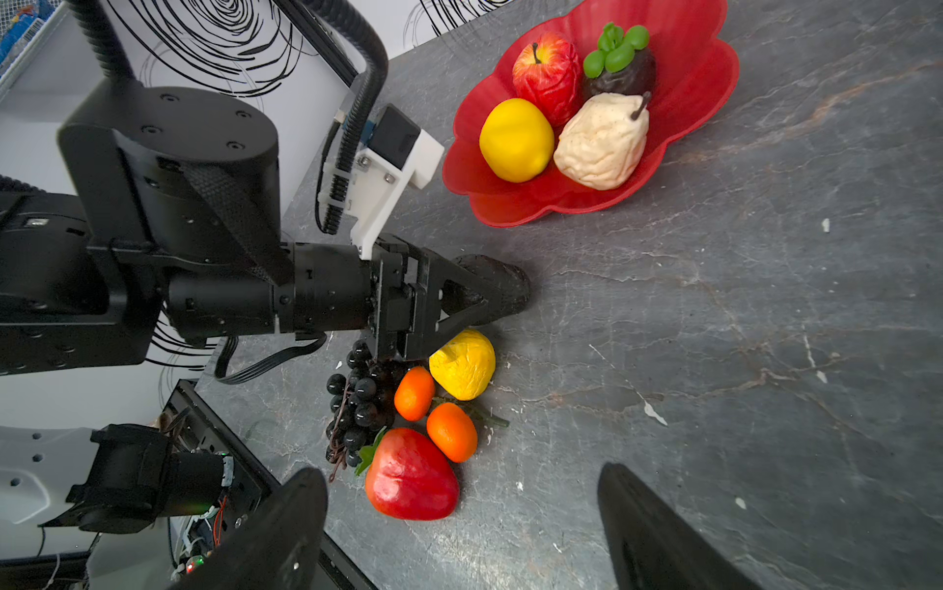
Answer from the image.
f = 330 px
Seen from the wrist camera, if the arm fetches the apple and brings it back to the gripper's starting point, is the trip back a move to the left?
Answer:
yes
Which side of the apple do I put my fingers on to slide it farther from the gripper, left or right, in the camera view?
Answer:
left
